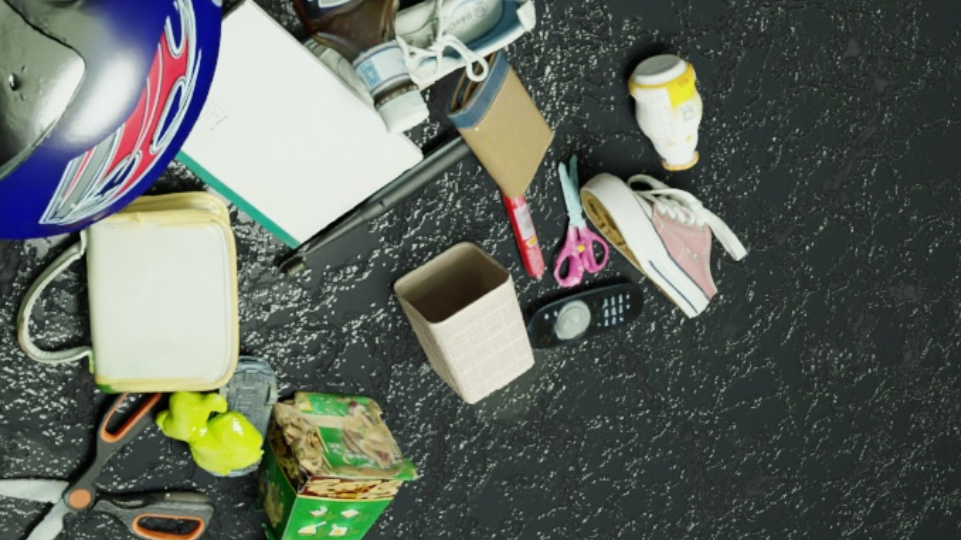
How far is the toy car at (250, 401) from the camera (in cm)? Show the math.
Edge pixels: (250, 355), (250, 473)
True size across the view ≈ 10.6 cm
Apparent size = 473 - 355 = 118 px
Focal length ≈ 1300 px
Depth = focal length × true size / apparent size = 1300 × 10.6 / 118 = 116.8 cm
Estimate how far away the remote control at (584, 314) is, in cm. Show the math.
Edge pixels: (527, 331), (644, 293)
True size across the view ≈ 12.3 cm
Apparent size = √((644 - 527)² + (331 - 293)²) = 123 px
Depth = focal length × true size / apparent size = 1300 × 12.3 / 123 = 130.0 cm
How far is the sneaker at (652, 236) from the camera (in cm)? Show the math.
Edge pixels: (592, 178), (716, 295)
True size across the view ≈ 16.6 cm
Apparent size = √((716 - 592)² + (295 - 178)²) = 170 px
Depth = focal length × true size / apparent size = 1300 × 16.6 / 170 = 126.9 cm
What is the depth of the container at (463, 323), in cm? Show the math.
Edge pixels: (437, 255), (504, 387)
True size across the view ≈ 13.7 cm
Apparent size = √((504 - 437)² + (387 - 255)²) = 148 px
Depth = focal length × true size / apparent size = 1300 × 13.7 / 148 = 120.3 cm
